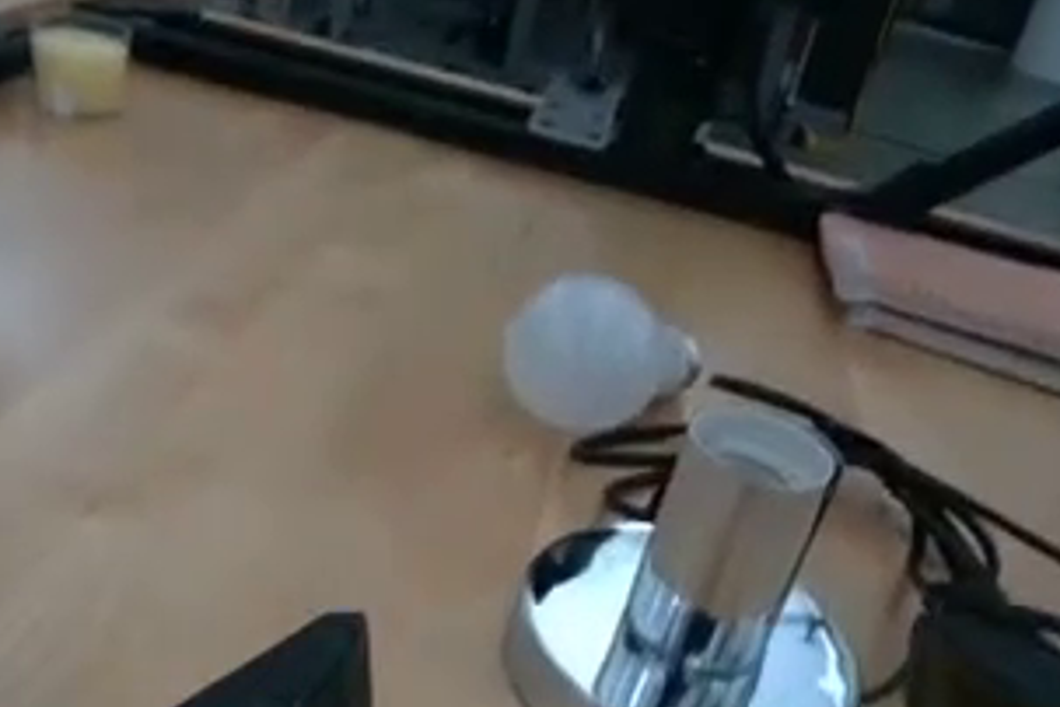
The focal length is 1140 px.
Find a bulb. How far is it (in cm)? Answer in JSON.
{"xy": [599, 358], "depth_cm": 41.0}
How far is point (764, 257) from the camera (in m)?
0.662
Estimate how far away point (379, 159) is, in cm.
65.0
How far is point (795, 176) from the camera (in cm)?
72.7
